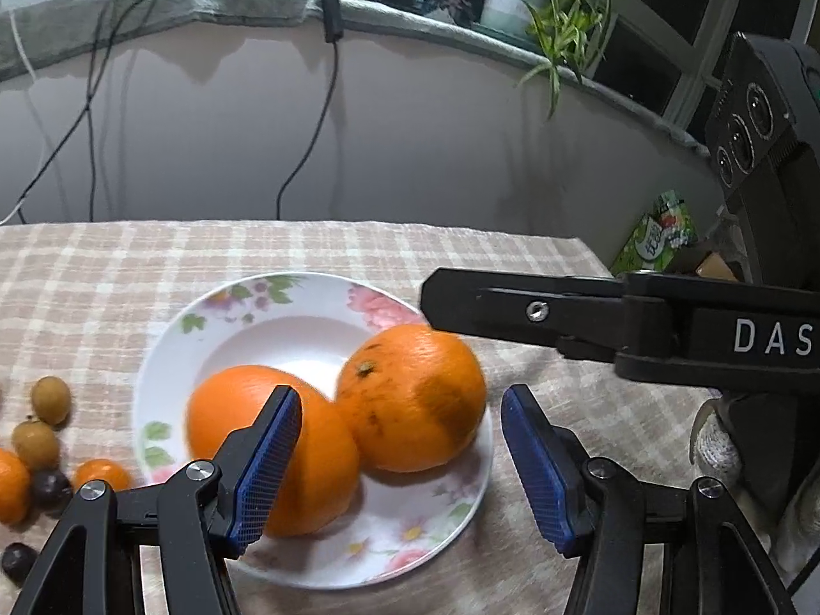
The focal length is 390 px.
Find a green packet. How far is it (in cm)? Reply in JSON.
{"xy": [665, 230], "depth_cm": 67.2}
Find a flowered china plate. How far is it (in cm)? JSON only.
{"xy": [295, 322], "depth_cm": 23.0}
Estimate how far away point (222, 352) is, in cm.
19.9
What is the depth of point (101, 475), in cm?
12.4
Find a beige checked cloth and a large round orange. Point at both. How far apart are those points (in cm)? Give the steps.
Beige checked cloth: pixel (71, 302), depth ≈ 20.1 cm
Large round orange: pixel (412, 385), depth ≈ 15.9 cm
Gap across the image ≈ 23.6 cm
Depth gap = 20.1 - 15.9 = 4.2 cm
Total distance = √(gap across the image² + depth gap²) = √(23.6² + 4.2²) = 24.0 cm
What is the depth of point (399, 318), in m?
0.242
